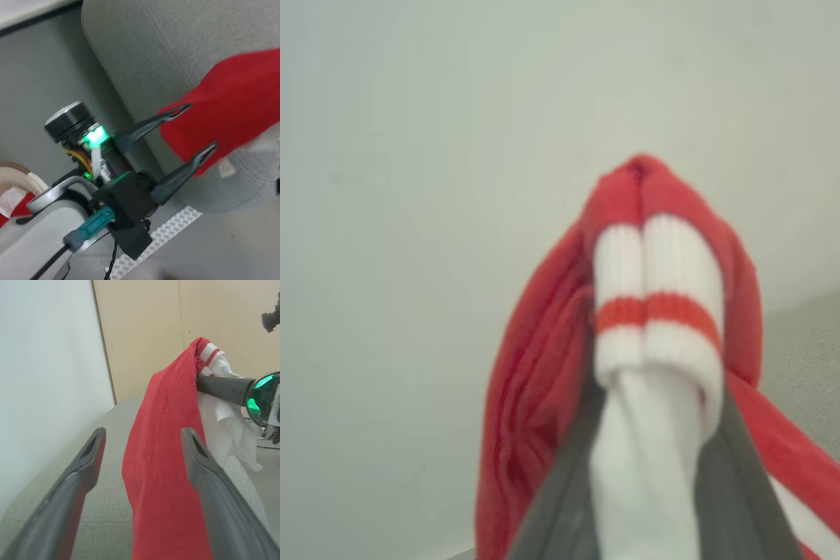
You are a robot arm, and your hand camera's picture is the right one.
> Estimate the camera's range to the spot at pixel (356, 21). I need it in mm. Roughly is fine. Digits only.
473
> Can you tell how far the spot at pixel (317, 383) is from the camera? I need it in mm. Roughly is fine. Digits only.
546
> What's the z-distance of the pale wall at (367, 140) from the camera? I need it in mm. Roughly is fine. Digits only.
499
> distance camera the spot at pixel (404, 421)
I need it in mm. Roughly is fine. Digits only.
576
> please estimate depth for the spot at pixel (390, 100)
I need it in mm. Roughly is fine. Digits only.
493
